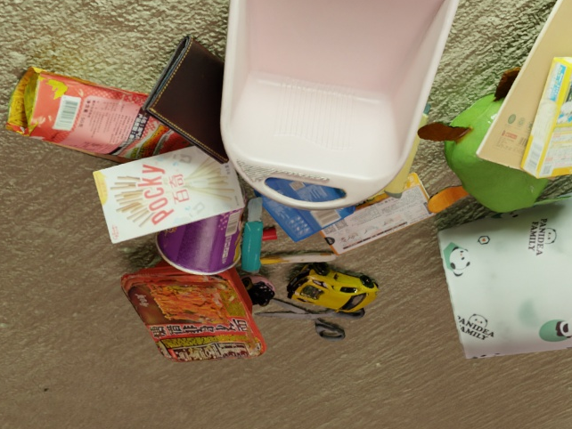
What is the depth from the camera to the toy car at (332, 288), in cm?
122.2
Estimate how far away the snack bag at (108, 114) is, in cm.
90.8
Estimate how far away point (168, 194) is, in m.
0.924
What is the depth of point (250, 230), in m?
1.068
